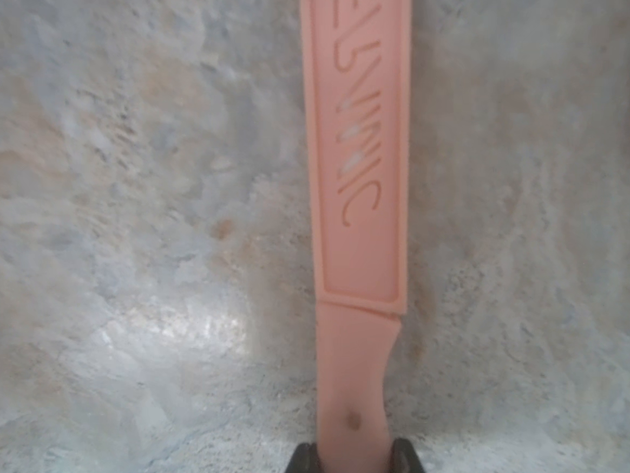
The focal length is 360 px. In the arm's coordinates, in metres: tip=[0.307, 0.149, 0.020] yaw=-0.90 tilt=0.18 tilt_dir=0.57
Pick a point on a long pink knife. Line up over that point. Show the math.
Long pink knife: pixel (356, 130)
Going straight down, the gripper lands at: (355, 452)
Error right in the image ~ 0.000 m
Error up in the image ~ 0.075 m
Image right, in the arm's axes = (cos(yaw), sin(yaw)) = (cos(-0.90), sin(-0.90)) = (0.622, -0.783)
Image up, in the arm's axes = (-sin(yaw), cos(yaw)) = (0.783, 0.622)
Move = error right * image right + error up * image up = 0.000 * (0.622, -0.783) + 0.075 * (0.783, 0.622) = (0.059, 0.047) m
New position = tip + move = (0.307, 0.149) + (0.059, 0.047) = (0.366, 0.196) m
Length of the move = sqrt(0.059**2 + 0.047**2) = 0.075 m
Lined up to begin with (within 0.02 m)? 0.075 >= 0.02, so no
